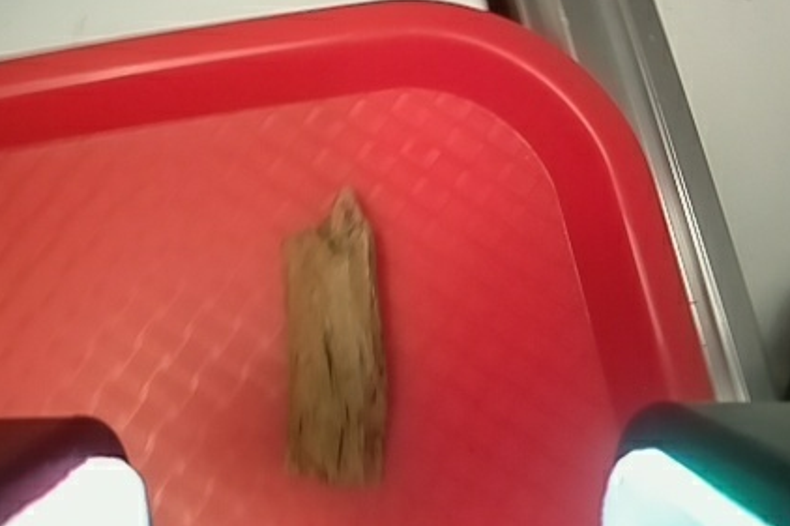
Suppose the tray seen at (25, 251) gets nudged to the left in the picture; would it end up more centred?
No
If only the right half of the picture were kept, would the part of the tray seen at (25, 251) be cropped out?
Yes
